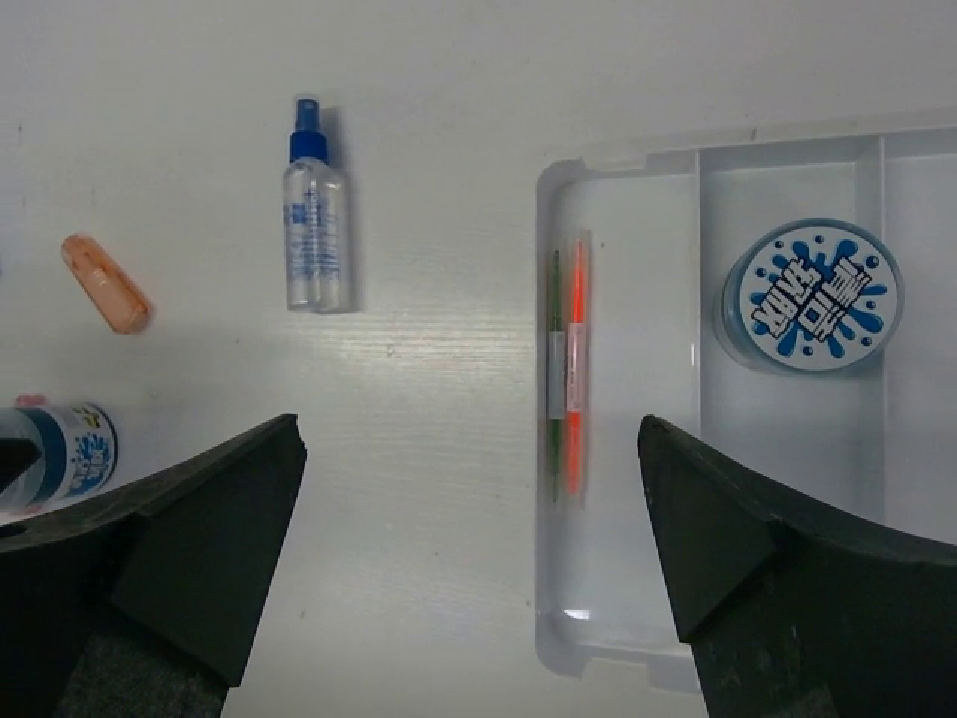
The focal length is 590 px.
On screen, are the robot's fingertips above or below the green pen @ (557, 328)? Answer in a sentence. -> In the picture, the robot's fingertips are below the green pen @ (557, 328).
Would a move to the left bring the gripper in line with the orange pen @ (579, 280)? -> No.
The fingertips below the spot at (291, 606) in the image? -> No.
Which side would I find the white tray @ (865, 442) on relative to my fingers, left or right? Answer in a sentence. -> The white tray @ (865, 442) is positioned to the gripper's right.
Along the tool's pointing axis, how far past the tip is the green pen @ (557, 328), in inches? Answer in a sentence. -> The gripper's remaining advance to be level with the green pen @ (557, 328) is 5.5 in.
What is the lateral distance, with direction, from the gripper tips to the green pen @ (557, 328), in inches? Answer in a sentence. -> Measured left/right from the fingertips, the green pen @ (557, 328) sits 1.6 in to the right.
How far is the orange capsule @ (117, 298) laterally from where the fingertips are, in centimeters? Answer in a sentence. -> To be in line with the orange capsule @ (117, 298), the fingertips should slide 24.7 cm to the left.
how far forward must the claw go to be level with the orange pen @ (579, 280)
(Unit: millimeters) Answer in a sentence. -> Ignoring sideways offset, the orange pen @ (579, 280) is ahead of the fingertips along the gripper's pointing direction by 159 mm.
